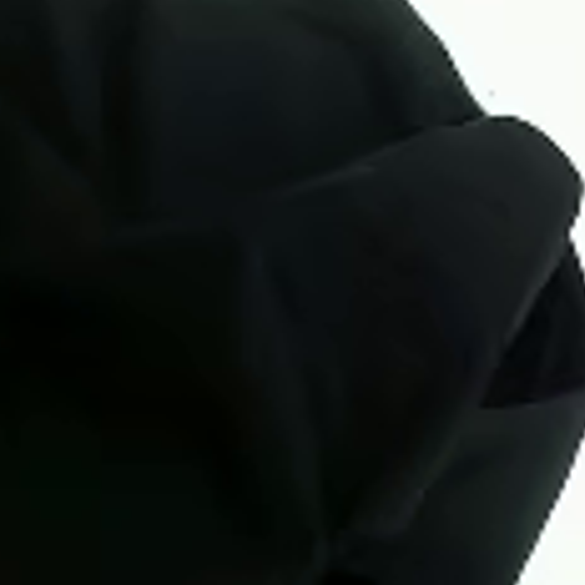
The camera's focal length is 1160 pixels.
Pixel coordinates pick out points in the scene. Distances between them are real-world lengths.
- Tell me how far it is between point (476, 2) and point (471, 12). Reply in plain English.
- Going straight from point (476, 2) to point (471, 12) covers 0.004m.
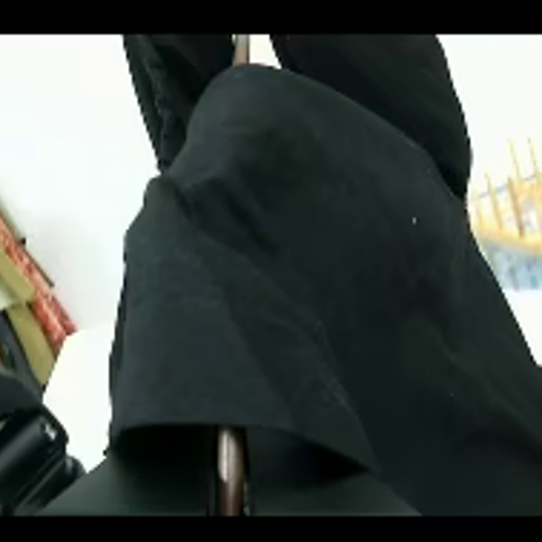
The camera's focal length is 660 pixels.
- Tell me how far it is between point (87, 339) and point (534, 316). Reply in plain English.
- Going straight from point (87, 339) to point (534, 316) covers 0.763m.
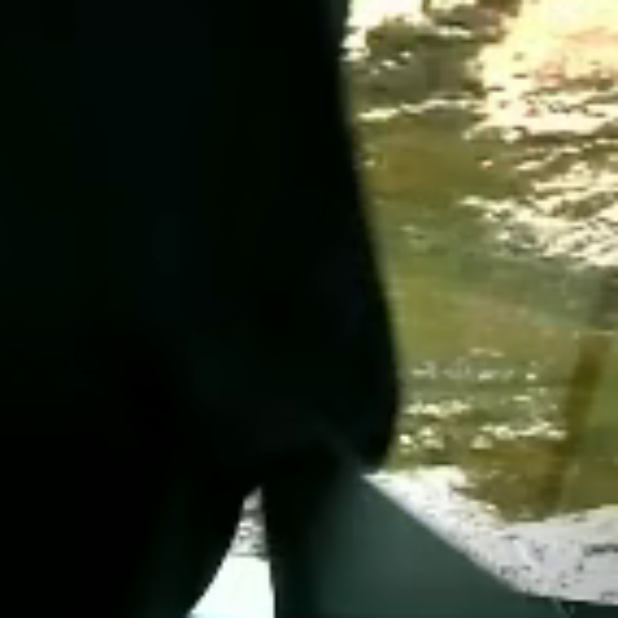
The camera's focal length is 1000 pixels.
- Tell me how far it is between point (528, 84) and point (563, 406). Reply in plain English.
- Going straight from point (528, 84) to point (563, 406) covers 0.111m.
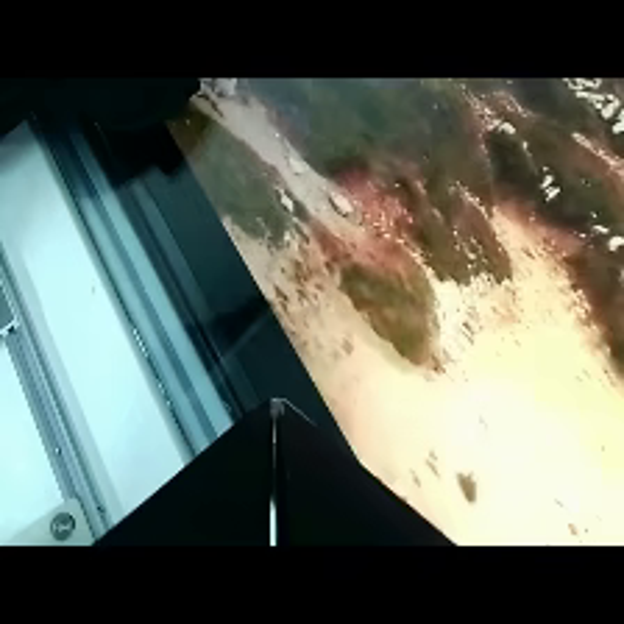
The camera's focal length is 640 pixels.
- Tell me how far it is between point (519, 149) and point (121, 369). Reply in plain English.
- Going straight from point (519, 149) to point (121, 369) covers 0.343m.
